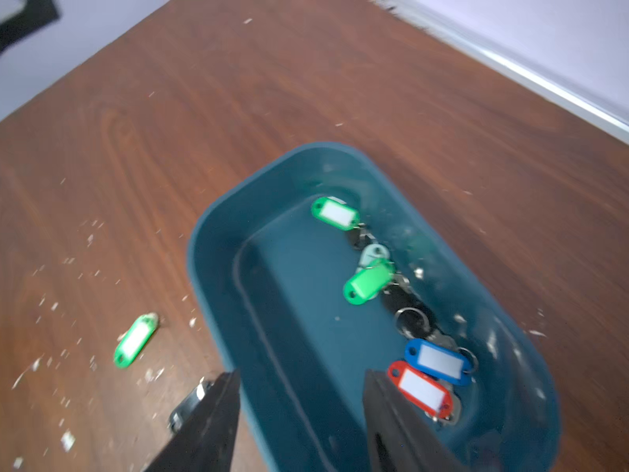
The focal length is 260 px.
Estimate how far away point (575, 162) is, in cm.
26.2
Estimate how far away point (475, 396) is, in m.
0.20
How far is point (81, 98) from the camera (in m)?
0.41
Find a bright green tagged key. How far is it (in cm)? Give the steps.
Pixel: (374, 277)
Opposite edges: (347, 300), (391, 261)
Size in the image = √((391 - 347)² + (300 - 261)²) = 59 px
Actual size ≈ 5.1 cm
Depth = focal length · actual size / size in the image = 260 · 5.1 / 59 = 22.5 cm
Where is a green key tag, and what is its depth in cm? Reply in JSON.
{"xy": [140, 331], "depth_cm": 25.8}
